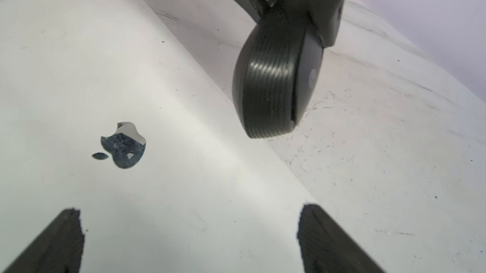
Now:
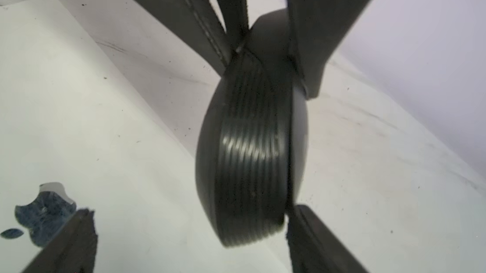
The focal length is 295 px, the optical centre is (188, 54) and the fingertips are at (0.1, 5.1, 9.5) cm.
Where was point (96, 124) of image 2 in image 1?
[158, 79]
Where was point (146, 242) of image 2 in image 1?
[202, 174]
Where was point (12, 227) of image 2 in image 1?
[99, 151]
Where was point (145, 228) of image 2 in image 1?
[200, 163]
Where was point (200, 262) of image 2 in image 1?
[247, 195]
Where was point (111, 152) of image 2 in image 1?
[171, 103]
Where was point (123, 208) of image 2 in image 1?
[183, 147]
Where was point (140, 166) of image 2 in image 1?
[195, 115]
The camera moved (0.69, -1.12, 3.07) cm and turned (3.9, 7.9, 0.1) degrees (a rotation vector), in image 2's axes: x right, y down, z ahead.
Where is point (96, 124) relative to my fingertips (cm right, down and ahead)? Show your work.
Same point in image 1: (158, 79)
Lens distortion: small, but non-square pixels can throw off triangulation
Estimated depth ≈ 22.1 cm
Right of the camera ≈ -6.9 cm
Down from the camera ≈ 4.9 cm
Offset = (right, down, depth) - fingertips = (-6.9, 4.9, 22.1) - (0.1, 5.1, 9.5) = (-7.0, -0.2, 12.6) cm
Would closing now pinch that exact spot? no
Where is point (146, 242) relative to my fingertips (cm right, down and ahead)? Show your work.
Same point in image 1: (202, 174)
Lens distortion: small
Without the rotation = (202, 174) rotated by (-3.9, -7.9, -0.1) degrees = (161, 199)
Disparity in y = 199 - 242 = -43 px
Pixels from centre = 199 - 54 = 145 px
Depth = (focal length · move down - pixels from centre · move ahead) / disparity = (295 · (-1.12) - 145 · 3.07) / (-43) = (-330.4 - 445.15) / (-43) = -775.55 / (-43) = 18.0 cm
Right of the camera ≈ -2.5 cm
Down from the camera ≈ 10.7 cm
Offset = (right, down, depth) - fingertips = (-2.5, 10.7, 18.0) - (0.1, 5.1, 9.5) = (-2.6, 5.6, 8.5) cm
Would closing now pinch that exact spot? no
